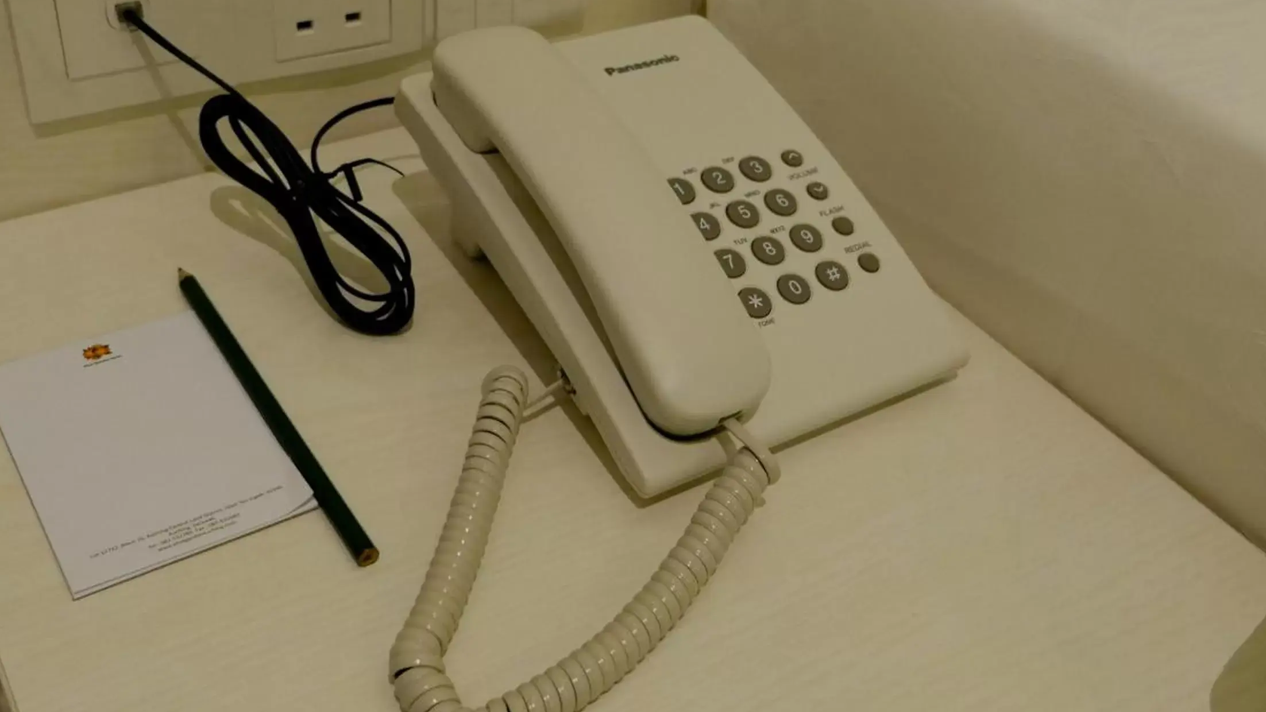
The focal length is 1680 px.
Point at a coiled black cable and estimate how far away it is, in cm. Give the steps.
Position in the image: (308, 196)
Opposite edges: (132, 7), (408, 323)
Size in the image = √((408 − 132)² + (323 − 7)²) = 420 px
Real size ≈ 16.2 cm
Depth = focal length × real size / size in the image = 1680 × 16.2 / 420 = 64.8 cm
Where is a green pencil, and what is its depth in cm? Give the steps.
Position in the image: (281, 423)
Opposite edges: (177, 272), (370, 561)
Size in the image = √((370 − 177)² + (561 − 272)²) = 348 px
Real size ≈ 12.3 cm
Depth = focal length × real size / size in the image = 1680 × 12.3 / 348 = 59.4 cm
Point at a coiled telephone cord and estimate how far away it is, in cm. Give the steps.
Position in the image: (596, 652)
Opposite edges: (403, 711), (748, 435)
Size in the image = √((748 − 403)² + (711 − 435)²) = 442 px
Real size ≈ 14.2 cm
Depth = focal length × real size / size in the image = 1680 × 14.2 / 442 = 54.0 cm
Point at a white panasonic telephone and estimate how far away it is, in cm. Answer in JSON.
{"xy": [649, 312], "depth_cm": 56.5}
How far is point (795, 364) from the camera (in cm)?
61.7
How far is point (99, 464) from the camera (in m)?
0.582
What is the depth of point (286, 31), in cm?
69.5
